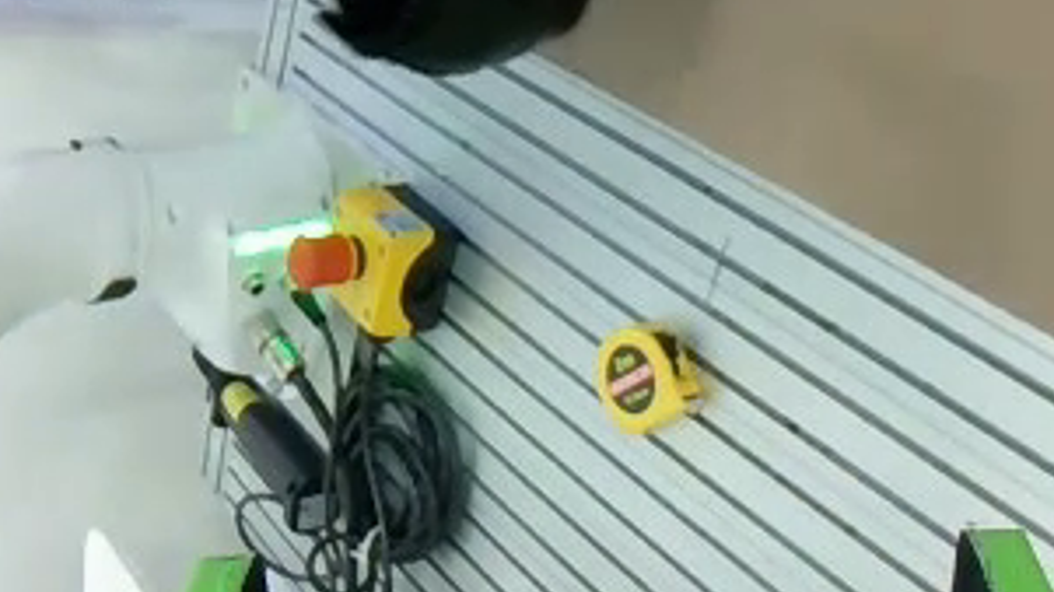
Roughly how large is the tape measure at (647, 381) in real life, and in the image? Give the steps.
Actual span ≈ 5.7 cm
Endpoints: (622, 330), (667, 421)
Apparent span = √((667 - 622)² + (421 - 330)²) = 102 px
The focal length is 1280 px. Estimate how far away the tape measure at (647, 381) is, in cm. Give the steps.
Depth = focal length × actual span / apparent span = 1280 × 5.7 / 102 = 71.5 cm
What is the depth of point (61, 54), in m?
1.870
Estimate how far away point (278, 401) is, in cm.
103.3
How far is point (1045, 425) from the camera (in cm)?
54.2
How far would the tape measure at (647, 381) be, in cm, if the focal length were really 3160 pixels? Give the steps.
Depth = focal length × actual span / apparent span = 3160 × 5.7 / 102 = 176.6 cm
